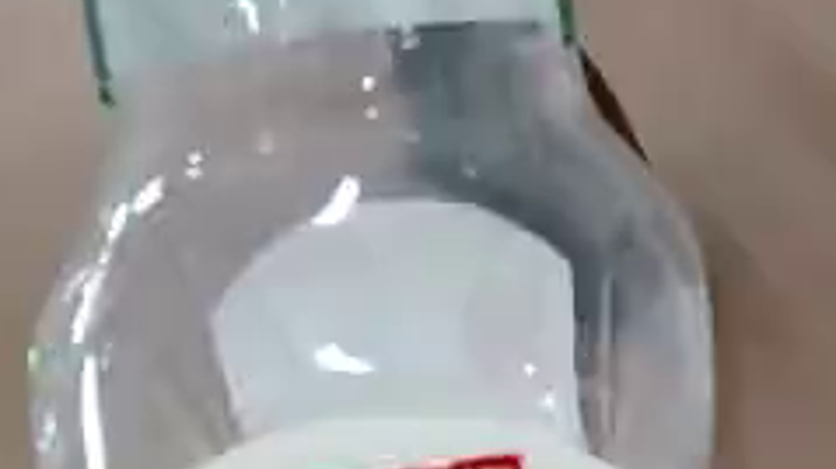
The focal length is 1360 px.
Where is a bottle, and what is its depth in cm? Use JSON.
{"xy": [372, 348], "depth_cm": 10.2}
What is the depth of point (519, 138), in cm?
11.0
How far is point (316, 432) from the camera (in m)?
0.100
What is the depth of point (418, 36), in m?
0.106
